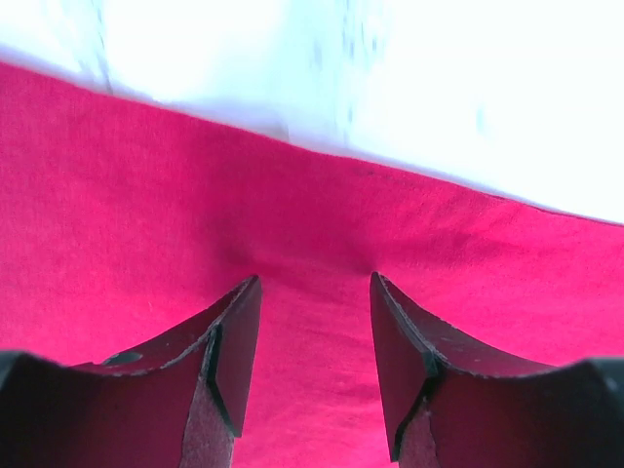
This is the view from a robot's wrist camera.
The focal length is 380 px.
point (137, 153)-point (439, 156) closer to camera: Point (137, 153).
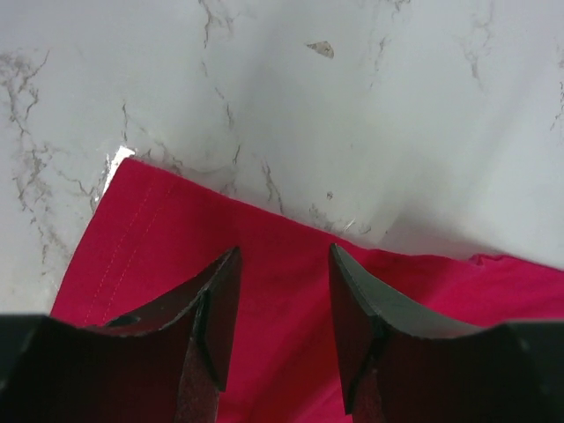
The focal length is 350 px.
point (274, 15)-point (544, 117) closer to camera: Point (274, 15).
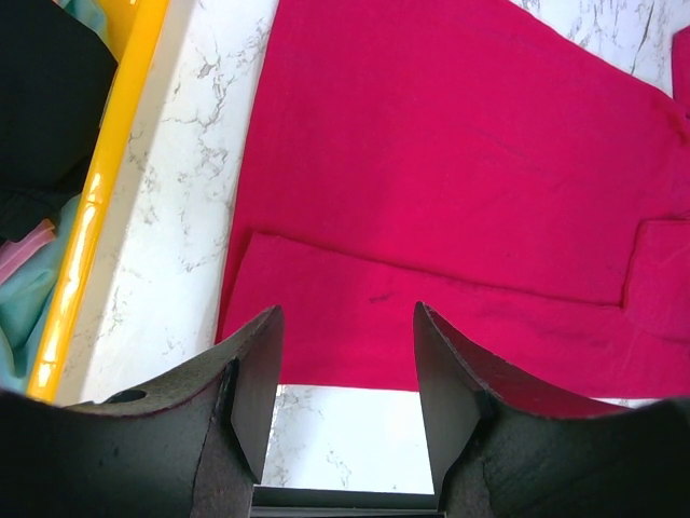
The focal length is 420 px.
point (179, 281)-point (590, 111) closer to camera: Point (179, 281).
